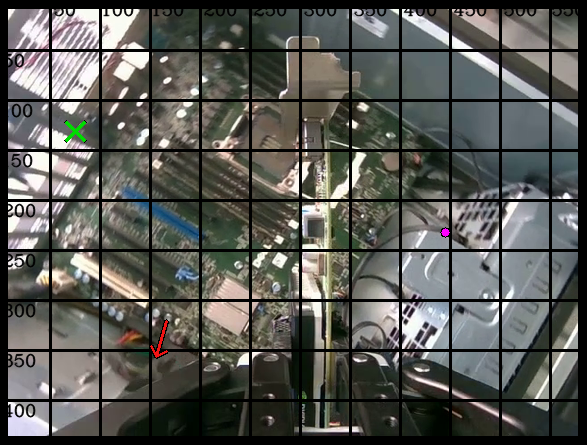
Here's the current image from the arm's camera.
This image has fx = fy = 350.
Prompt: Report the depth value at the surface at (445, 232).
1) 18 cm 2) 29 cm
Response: 2

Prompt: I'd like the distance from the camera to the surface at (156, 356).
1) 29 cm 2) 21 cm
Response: 1

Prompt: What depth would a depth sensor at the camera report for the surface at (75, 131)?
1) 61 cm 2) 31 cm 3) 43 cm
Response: 2

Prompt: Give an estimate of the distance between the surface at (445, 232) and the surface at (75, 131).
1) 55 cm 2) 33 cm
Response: 2

